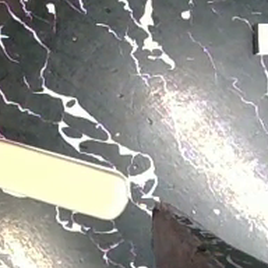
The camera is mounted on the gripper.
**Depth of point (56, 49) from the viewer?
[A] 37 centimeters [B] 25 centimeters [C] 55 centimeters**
[A] 37 centimeters

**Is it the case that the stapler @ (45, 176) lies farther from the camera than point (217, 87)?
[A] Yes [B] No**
[B] No

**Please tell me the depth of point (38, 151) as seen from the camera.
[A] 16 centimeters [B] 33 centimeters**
[B] 33 centimeters

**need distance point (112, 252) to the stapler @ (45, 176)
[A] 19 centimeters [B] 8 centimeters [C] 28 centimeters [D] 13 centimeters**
[B] 8 centimeters

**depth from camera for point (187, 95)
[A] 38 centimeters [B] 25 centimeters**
[A] 38 centimeters

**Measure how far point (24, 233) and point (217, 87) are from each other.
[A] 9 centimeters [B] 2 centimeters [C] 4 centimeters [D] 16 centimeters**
[D] 16 centimeters

